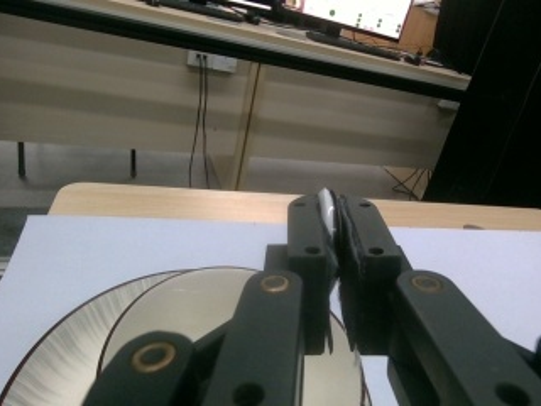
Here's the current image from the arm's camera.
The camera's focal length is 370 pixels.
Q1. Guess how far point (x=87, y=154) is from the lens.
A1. Looks like 1.662 m.

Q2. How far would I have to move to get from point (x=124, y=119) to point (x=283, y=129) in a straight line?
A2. About 0.600 m.

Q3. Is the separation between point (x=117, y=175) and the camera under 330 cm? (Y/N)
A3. Y

